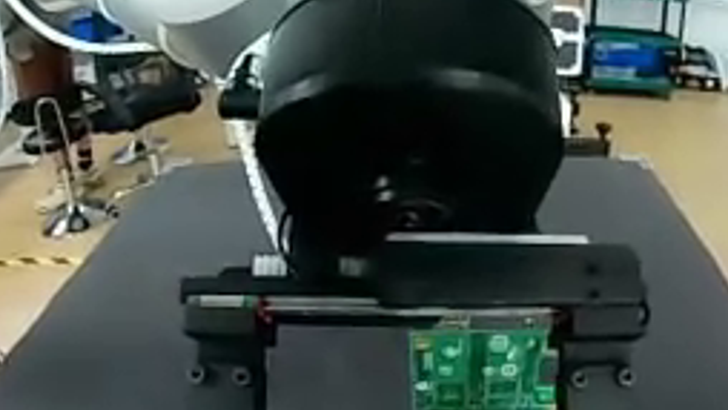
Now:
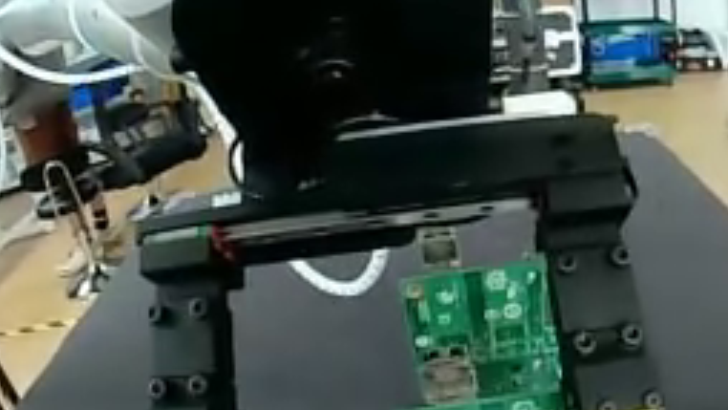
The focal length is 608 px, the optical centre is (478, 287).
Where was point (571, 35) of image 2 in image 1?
[576, 37]
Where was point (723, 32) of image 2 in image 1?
[727, 55]
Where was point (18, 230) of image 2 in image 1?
[1, 160]
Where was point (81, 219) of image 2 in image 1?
[66, 157]
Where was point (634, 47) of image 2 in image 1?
[637, 56]
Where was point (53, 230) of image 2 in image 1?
[36, 165]
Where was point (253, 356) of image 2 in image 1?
hidden
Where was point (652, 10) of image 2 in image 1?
[660, 22]
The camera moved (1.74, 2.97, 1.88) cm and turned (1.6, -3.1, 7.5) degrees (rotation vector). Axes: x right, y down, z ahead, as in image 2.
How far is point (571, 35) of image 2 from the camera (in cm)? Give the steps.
In image 1: (576, 37)
Lens distortion: too large to triangulate
Depth ≈ 277.6 cm
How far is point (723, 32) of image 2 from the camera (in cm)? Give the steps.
In image 1: (727, 55)
Lens distortion: too large to triangulate
Depth ≈ 397.3 cm
